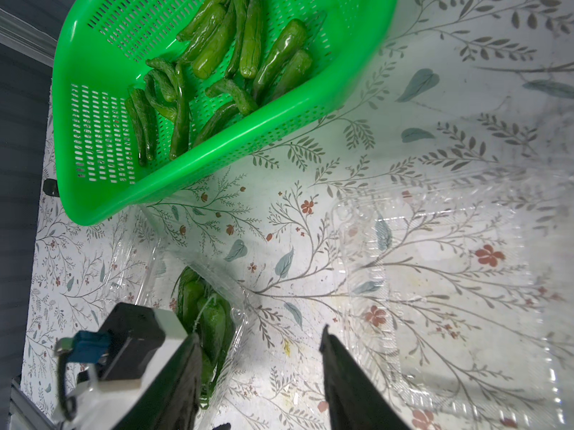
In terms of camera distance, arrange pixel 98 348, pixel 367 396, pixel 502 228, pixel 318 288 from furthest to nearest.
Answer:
pixel 318 288 → pixel 502 228 → pixel 98 348 → pixel 367 396

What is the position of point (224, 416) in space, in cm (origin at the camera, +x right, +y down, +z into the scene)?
(-7.2, 21.1, 26.9)

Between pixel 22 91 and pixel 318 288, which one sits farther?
pixel 22 91

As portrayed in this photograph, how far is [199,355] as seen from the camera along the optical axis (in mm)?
79

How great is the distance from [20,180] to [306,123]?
65.8cm

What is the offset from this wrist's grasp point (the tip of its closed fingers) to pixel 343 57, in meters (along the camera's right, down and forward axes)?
(0.041, -0.133, 0.045)

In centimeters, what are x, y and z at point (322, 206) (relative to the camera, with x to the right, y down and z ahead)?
(3.3, -0.8, 23.9)

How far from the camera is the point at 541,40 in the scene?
0.186 meters

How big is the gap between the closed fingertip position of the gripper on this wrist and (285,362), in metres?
0.173

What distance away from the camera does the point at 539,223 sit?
181 millimetres

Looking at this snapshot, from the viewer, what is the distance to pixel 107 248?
375 millimetres

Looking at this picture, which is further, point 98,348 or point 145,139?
point 145,139

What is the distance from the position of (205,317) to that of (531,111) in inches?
12.15

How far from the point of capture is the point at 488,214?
191 millimetres

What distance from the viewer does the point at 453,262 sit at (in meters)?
0.198

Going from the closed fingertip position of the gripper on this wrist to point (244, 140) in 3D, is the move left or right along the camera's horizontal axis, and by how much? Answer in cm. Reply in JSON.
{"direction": "left", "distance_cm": 2.2}

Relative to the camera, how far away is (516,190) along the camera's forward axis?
18.6cm

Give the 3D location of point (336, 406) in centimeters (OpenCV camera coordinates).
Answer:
(1.6, 6.0, 8.5)

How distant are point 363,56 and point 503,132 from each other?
127mm

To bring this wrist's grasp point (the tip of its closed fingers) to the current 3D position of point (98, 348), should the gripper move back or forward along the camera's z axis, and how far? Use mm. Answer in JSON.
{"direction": "forward", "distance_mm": 58}

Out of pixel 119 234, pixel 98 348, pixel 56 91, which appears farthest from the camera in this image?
pixel 119 234

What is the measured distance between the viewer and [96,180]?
0.942ft

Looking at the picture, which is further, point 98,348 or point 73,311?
point 73,311

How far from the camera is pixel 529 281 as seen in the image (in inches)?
7.14

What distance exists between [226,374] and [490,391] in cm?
23.0

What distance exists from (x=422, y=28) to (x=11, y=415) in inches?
37.50

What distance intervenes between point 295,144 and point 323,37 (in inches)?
3.97
